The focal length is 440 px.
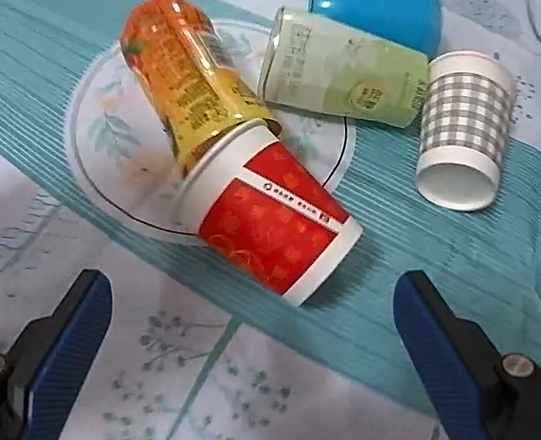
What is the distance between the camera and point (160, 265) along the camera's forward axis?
9.51 inches

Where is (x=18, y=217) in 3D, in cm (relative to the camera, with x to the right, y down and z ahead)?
(-15.6, 0.3, 24.2)

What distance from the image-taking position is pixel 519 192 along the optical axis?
29.2cm

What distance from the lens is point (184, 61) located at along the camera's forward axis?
0.772ft

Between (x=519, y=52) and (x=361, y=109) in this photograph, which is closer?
(x=361, y=109)

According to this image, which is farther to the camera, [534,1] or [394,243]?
[534,1]

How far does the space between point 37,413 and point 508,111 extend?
0.290 metres

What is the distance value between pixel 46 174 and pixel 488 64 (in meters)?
0.300

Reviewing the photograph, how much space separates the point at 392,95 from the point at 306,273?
137mm

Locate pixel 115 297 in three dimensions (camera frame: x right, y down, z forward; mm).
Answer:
(-84, 44, 229)

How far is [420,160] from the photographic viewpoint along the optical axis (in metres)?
0.257

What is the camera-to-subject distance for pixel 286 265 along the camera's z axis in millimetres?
201

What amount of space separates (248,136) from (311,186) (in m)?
0.039

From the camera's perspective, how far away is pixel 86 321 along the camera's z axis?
10.3 cm

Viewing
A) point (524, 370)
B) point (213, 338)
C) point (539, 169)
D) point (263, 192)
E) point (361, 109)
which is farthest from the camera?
point (539, 169)

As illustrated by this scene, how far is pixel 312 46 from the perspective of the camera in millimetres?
252

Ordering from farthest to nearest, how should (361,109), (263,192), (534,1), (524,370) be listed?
1. (534,1)
2. (361,109)
3. (263,192)
4. (524,370)

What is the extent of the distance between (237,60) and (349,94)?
10.4 cm

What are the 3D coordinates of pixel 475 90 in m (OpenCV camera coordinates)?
(0.130, -0.077, 0.246)

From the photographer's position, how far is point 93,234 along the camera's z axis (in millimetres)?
244

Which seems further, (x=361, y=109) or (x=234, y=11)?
(x=234, y=11)

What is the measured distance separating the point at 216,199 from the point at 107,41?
211mm

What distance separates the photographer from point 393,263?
0.258 meters
